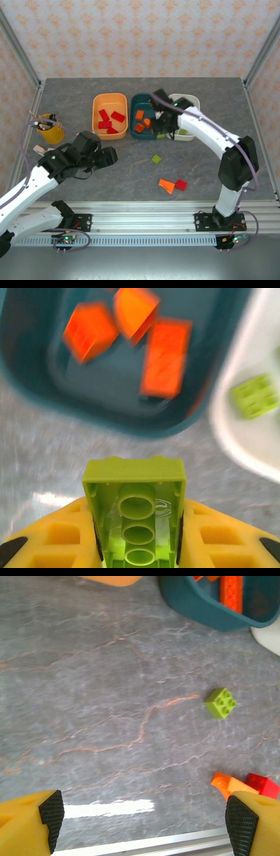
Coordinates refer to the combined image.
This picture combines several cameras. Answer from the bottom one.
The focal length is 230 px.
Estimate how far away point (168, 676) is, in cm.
29.7
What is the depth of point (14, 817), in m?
0.07
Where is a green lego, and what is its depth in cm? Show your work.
Pixel: (220, 702)
Edges: (212, 691), (228, 714)
Apparent span = √((228 − 212)² + (714 − 691)²) = 28 px
Real span ≈ 4.0 cm
Distance from the camera = focal length × real span / apparent span = 230 × 4.0 / 28 = 32.9 cm
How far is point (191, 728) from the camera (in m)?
0.32
